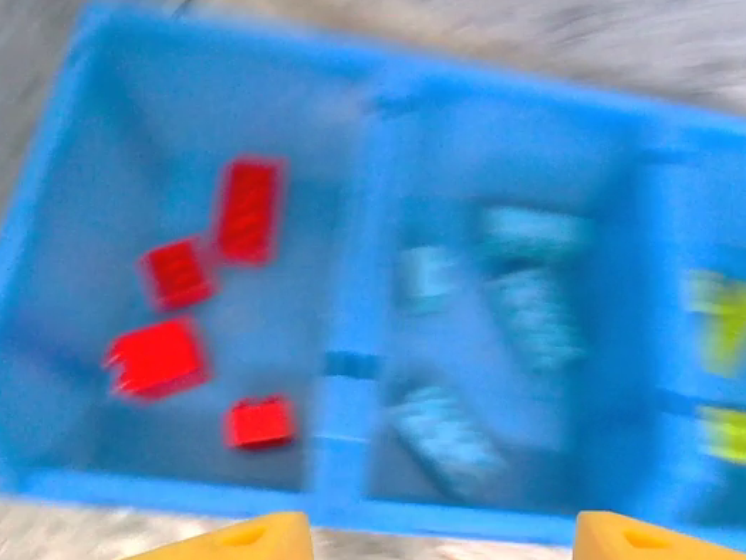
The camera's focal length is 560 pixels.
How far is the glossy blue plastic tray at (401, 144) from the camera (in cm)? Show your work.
Physical size ≈ 24.3 cm
Edges: (418, 533), (463, 66)
Size in the image = √((463 - 418)² + (533 - 66)²) = 469 px
Distance from the camera = focal length · physical size / size in the image = 560 · 24.3 / 469 = 29.0 cm
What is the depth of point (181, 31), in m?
0.276
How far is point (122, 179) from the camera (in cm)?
30.7
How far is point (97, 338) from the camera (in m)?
0.297
